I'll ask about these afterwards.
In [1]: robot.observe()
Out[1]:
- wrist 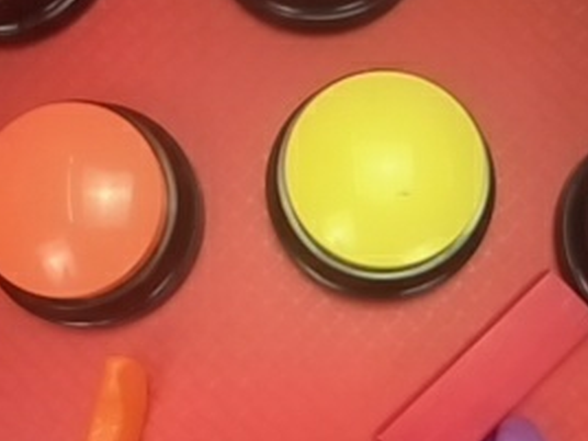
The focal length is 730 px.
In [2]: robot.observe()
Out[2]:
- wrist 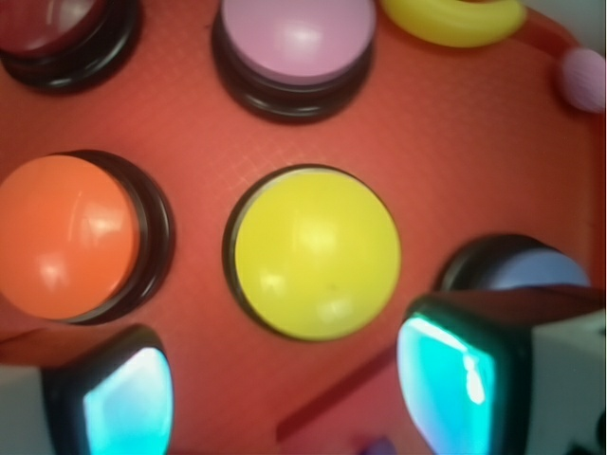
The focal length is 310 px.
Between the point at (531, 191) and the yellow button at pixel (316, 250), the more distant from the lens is the point at (531, 191).
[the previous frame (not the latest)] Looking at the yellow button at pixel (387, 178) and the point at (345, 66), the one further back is the point at (345, 66).
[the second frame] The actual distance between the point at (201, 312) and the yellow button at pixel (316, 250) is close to 7.3 centimetres.
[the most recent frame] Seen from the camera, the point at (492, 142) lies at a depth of 17.8 centimetres.
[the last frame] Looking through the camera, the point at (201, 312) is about 16.1 centimetres away.
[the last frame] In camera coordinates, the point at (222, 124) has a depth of 16.7 centimetres.
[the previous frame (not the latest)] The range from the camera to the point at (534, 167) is 29.2 centimetres.
